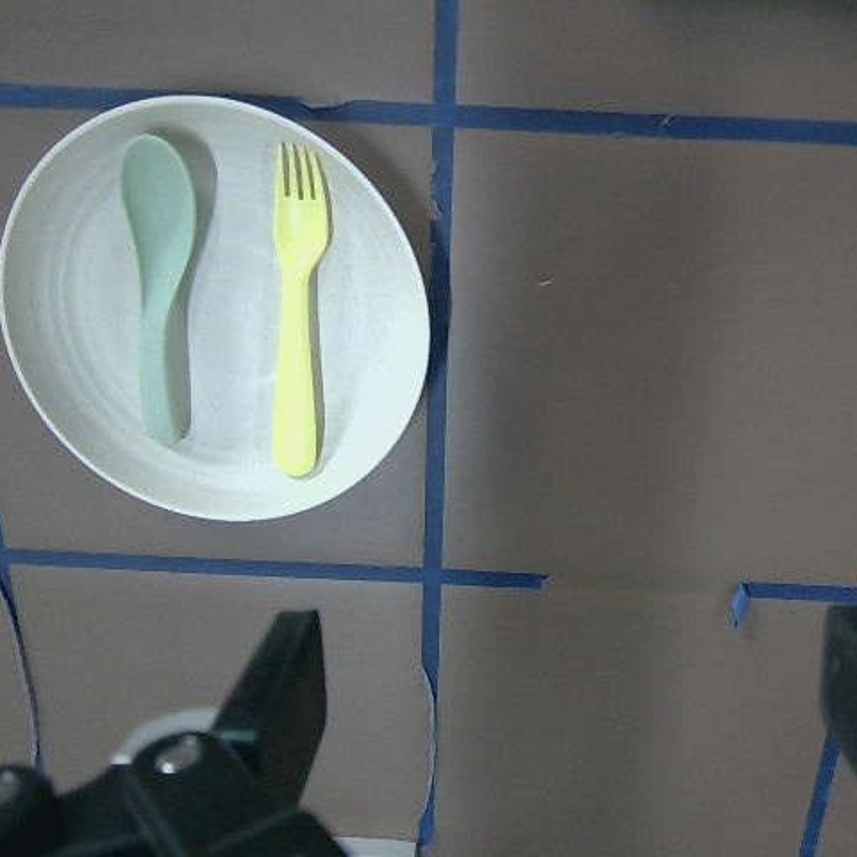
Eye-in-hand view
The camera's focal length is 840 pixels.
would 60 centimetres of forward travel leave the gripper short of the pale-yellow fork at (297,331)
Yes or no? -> no
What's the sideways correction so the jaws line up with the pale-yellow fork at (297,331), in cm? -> The off-center distance of the pale-yellow fork at (297,331) from the gripper centerline is 12.0 centimetres to the left.
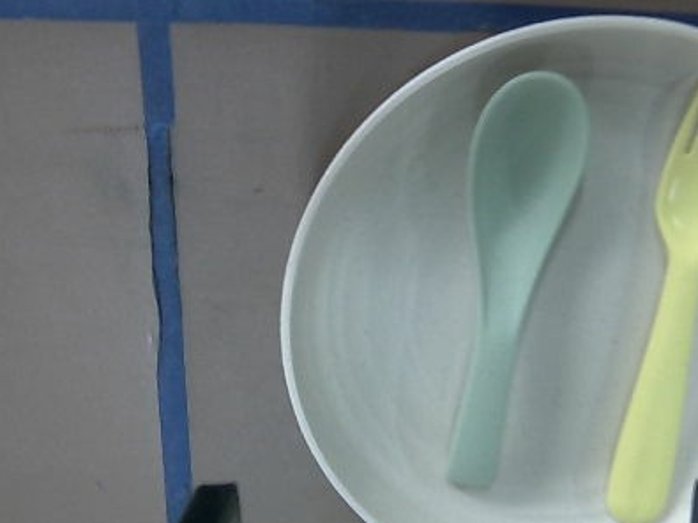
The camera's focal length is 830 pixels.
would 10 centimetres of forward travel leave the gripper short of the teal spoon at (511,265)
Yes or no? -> yes
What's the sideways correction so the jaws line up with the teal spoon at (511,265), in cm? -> The off-center distance of the teal spoon at (511,265) from the gripper centerline is 2.2 centimetres to the right.
